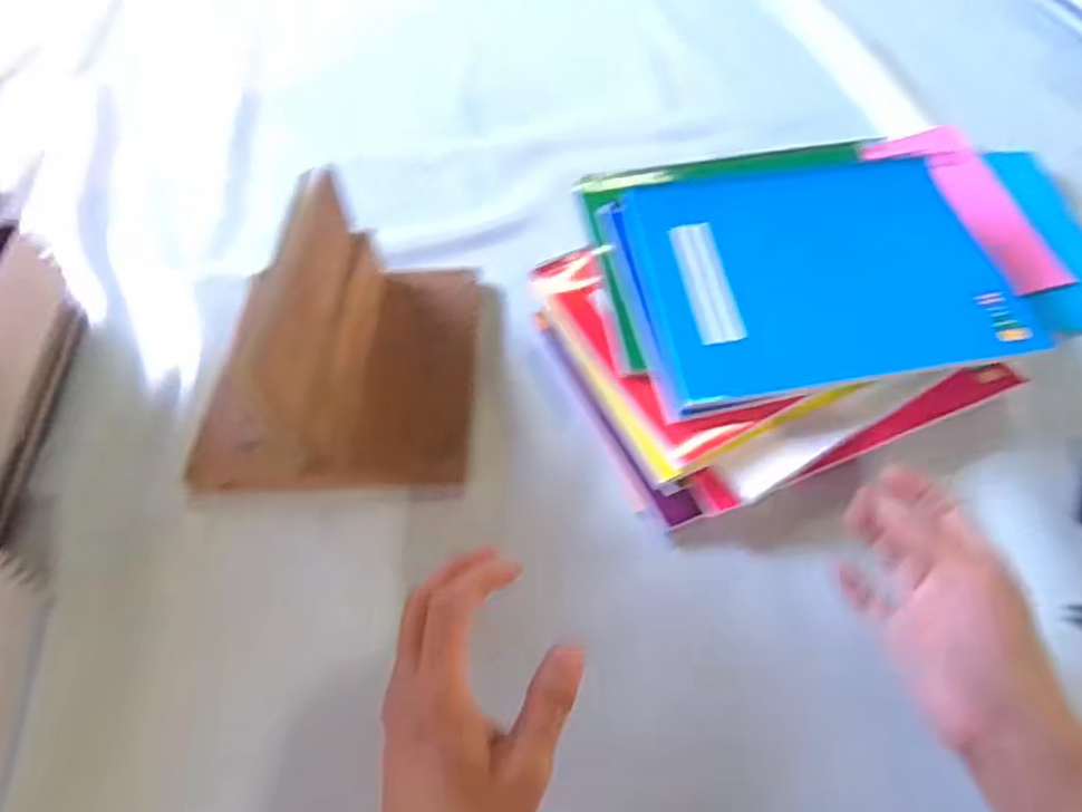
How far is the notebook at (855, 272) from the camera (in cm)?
56.0
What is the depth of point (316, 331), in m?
0.486
